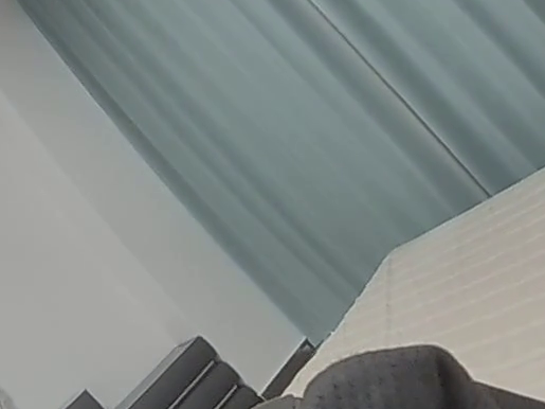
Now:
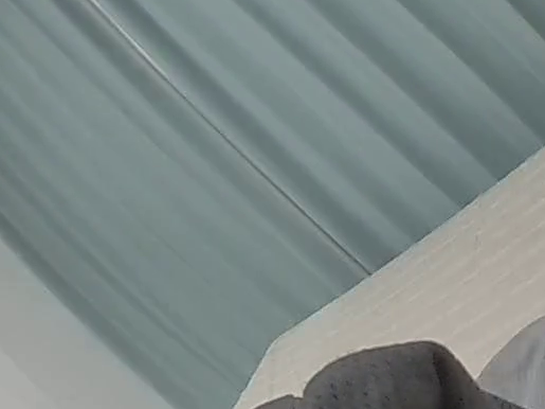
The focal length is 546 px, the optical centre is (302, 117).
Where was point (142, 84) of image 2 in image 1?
out of view
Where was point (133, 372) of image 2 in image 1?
[245, 274]
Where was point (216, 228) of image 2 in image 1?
[340, 140]
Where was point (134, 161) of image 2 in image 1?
[265, 72]
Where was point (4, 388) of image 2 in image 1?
[123, 280]
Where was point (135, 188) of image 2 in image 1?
[264, 97]
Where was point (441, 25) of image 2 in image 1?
out of view
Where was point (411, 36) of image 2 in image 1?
out of view
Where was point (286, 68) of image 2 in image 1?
out of view
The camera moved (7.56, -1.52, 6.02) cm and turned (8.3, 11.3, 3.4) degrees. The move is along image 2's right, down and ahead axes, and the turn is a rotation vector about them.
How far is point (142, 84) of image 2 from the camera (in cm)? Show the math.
Same point in image 1: out of view, so can't triangulate
Depth by eye ≈ 202.5 cm
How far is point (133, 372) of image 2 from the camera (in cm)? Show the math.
Same point in image 1: (245, 274)
Lens distortion: too large to triangulate
Depth by eye ≈ 282.0 cm
